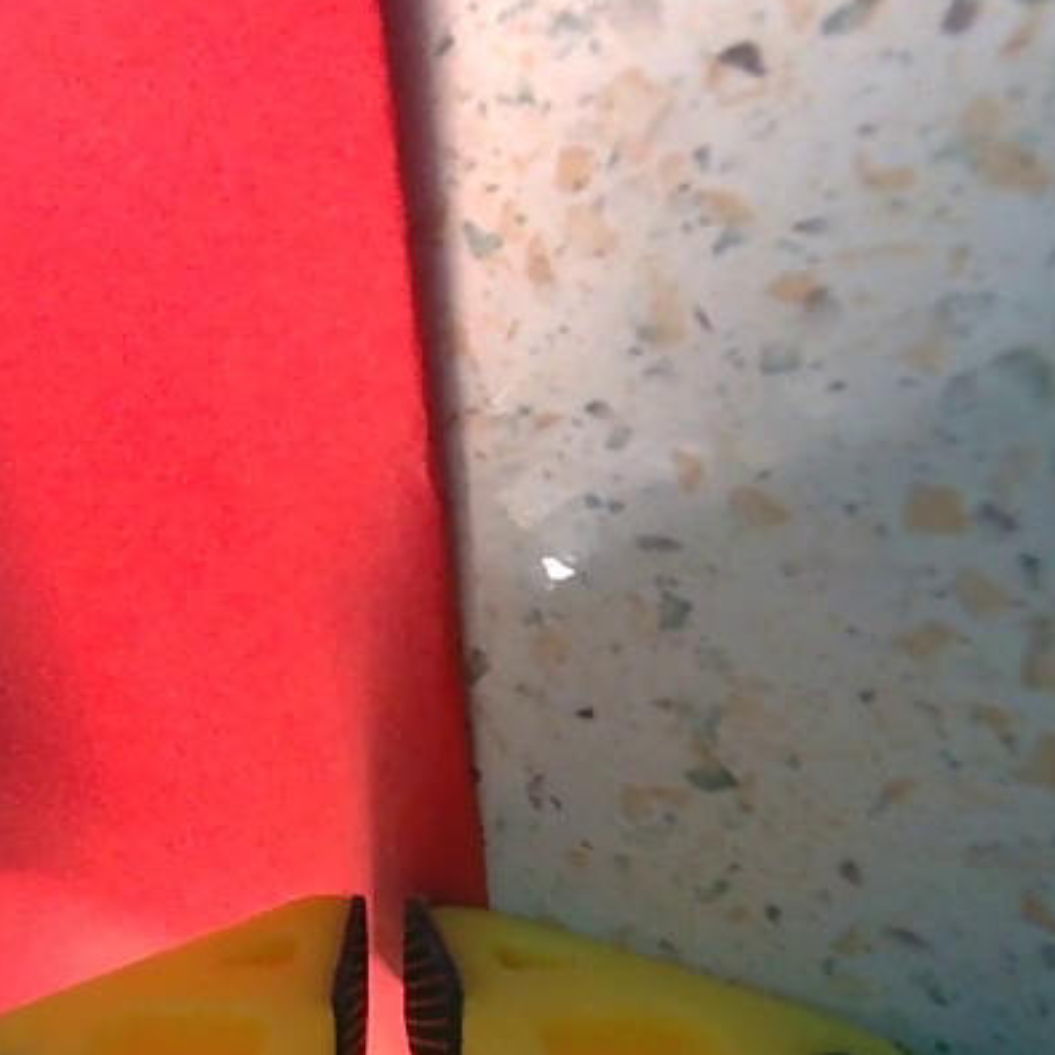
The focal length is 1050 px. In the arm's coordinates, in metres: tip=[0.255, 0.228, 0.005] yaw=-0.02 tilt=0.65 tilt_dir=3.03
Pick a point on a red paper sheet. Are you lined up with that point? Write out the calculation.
Red paper sheet: at (62, 153)
Going straight down, the gripper lands at: (398, 946)
Gap right in the image: about -0.030 m
Gap up in the image: about 0.065 m
Image right, in the arm's axes = (cos(yaw), sin(yaw)) = (cos(-0.02), sin(-0.02)) = (1.000, -0.020)
Image up, in the arm's axes = (-sin(yaw), cos(yaw)) = (0.020, 1.000)
Move = gap right * image right + gap up * image up = -0.030 * (1.000, -0.020) + 0.065 * (0.020, 1.000) = (-0.029, 0.066) m
Target = tip + move = (0.255, 0.228) + (-0.029, 0.066) = (0.226, 0.294) m
Length of the move = sqrt((-0.029)^2 + 0.066^2) = 0.072 m
Lined up (within 0.02 m)? 0.072 >= 0.02, so no
